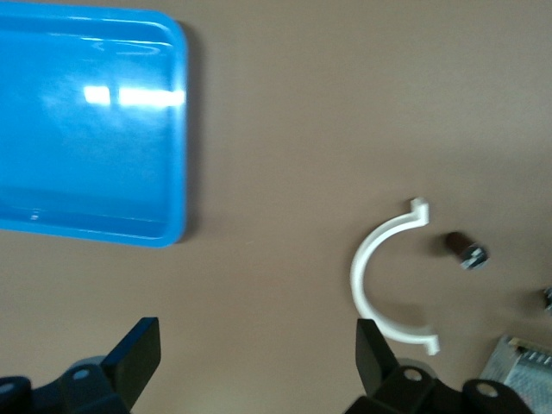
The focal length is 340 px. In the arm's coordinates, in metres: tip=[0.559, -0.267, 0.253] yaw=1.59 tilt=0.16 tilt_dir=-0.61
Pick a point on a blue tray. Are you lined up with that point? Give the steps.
Blue tray: at (92, 77)
Going straight down, the gripper lands at: (289, 216)
Offset right in the picture ≈ -0.233 m
Offset up in the picture ≈ 0.172 m
Picture right, in the arm's axes = (cos(yaw), sin(yaw)) = (cos(1.59), sin(1.59)) = (-0.019, 1.000)
Picture up, in the arm's axes = (-sin(yaw), cos(yaw)) = (-1.000, -0.019)
Move = offset right × picture right + offset up × picture up = -0.233 × (-0.019, 1.000) + 0.172 × (-1.000, -0.019) = (-0.168, -0.236) m
New position = tip + move = (0.559, -0.267) + (-0.168, -0.236) = (0.391, -0.503) m
Length of the move = √((-0.168)² + (-0.236)²) = 0.290 m
Lined up (within 0.02 m)? 0.290 ≥ 0.02, so no
